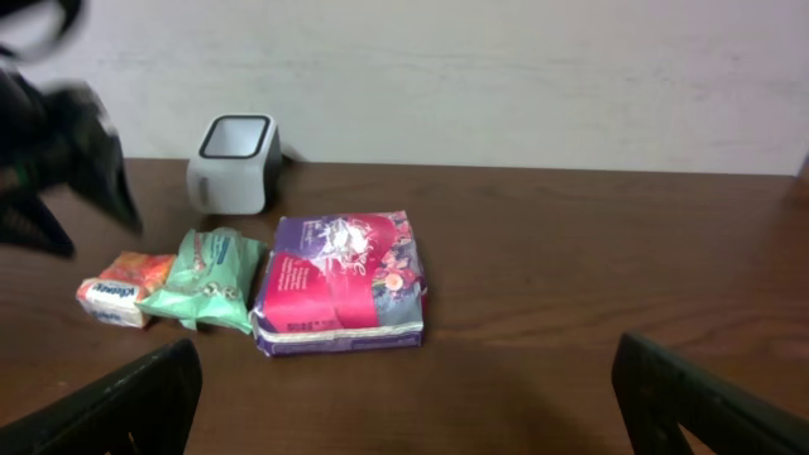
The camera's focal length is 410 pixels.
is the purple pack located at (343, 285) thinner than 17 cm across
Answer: yes
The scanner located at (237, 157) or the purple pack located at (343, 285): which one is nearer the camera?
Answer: the purple pack
